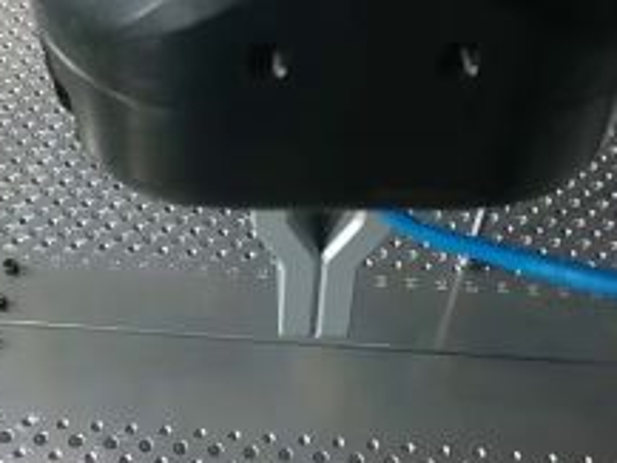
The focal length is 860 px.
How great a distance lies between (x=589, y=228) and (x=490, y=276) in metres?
0.09

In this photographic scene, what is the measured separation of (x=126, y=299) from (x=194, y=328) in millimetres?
51

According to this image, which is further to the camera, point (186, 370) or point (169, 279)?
point (169, 279)

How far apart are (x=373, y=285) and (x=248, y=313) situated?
0.285 ft

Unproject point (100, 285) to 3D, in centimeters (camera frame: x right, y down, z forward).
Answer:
(-13.6, 3.5, 55.9)

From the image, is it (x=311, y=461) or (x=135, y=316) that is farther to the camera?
(x=135, y=316)

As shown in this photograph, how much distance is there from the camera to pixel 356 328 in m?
0.55

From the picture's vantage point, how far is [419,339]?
0.55 meters

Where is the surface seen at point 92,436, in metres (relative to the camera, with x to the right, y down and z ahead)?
(-0.124, 0.117, 0.483)

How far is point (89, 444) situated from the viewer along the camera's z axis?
479 millimetres

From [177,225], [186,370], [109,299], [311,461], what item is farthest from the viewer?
[177,225]

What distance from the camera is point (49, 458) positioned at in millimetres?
473

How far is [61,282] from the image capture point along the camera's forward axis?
1.834ft

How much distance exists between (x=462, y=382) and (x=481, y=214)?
14.1 centimetres

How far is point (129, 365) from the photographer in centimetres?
51.9

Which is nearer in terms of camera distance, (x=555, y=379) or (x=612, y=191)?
(x=555, y=379)

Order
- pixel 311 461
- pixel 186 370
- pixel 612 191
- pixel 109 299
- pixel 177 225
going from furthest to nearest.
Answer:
pixel 612 191
pixel 177 225
pixel 109 299
pixel 186 370
pixel 311 461

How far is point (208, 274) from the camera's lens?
0.57 meters

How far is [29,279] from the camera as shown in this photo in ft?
1.83

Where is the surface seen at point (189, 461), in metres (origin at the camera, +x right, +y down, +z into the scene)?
(-0.067, 0.129, 0.477)

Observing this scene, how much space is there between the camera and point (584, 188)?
0.66m

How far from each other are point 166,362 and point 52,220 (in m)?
0.15

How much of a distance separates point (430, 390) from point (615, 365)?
0.392 ft
